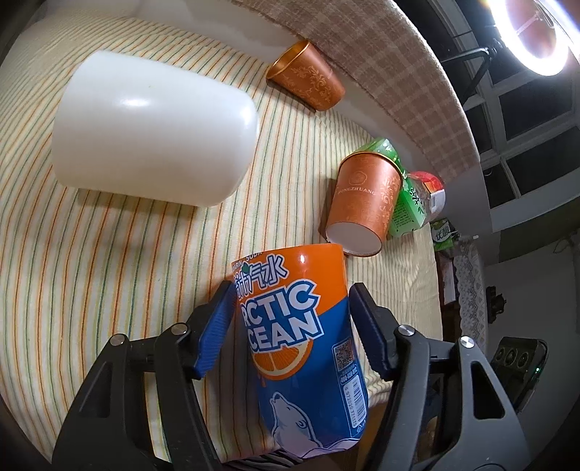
The camera depth at pixel (296, 116) is 23.9 cm.
Looking through the camera, pixel (432, 185) is about 26.7 cm away.
Of the large white cup at (152, 130) and the brown patterned paper cup at (362, 207), the shallower in depth is the large white cup.
Between the brown patterned paper cup at (362, 207) and the large white cup at (152, 130), the distance is 15.3 cm.
A string stretched from pixel (253, 319) to pixel (327, 230) would measure 11.3 cm.
The front-to-back separation from pixel (229, 416) back to pixel (327, 230) is 9.0 cm.
Depth-wise, pixel (299, 173) exceeds pixel (253, 319) by 11.2 cm.
